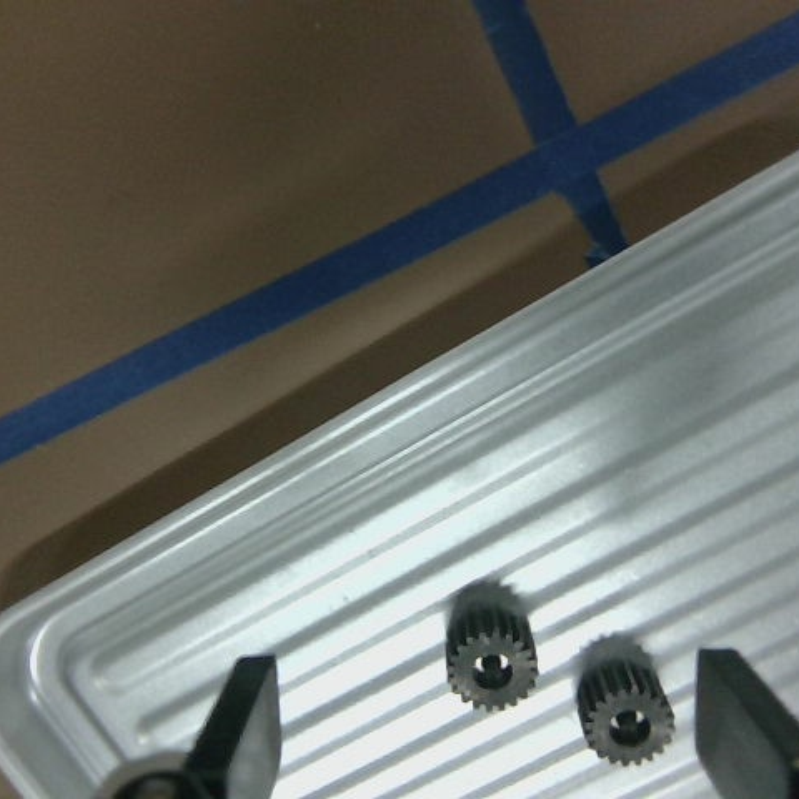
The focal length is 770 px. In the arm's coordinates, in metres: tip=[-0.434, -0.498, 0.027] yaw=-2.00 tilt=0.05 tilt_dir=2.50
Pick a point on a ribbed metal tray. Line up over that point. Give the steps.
Ribbed metal tray: pixel (392, 475)
Spot straight below the gripper: (478, 637)
Offset right in the picture ≈ -0.020 m
Offset up in the picture ≈ 0.036 m
Picture right, in the arm's axes = (cos(yaw), sin(yaw)) = (cos(-2.00), sin(-2.00)) = (-0.416, -0.909)
Picture up, in the arm's axes = (-sin(yaw), cos(yaw)) = (0.909, -0.416)
Move = offset right · picture right + offset up · picture up = -0.020 · (-0.416, -0.909) + 0.036 · (0.909, -0.416) = (0.041, 0.003) m
Goal = tip + move = (-0.434, -0.498) + (0.041, 0.003) = (-0.393, -0.495) m
Distance to move = √(0.041² + 0.003²) = 0.041 m
Lined up already (within 0.02 m)? 0.041 ≥ 0.02, so no
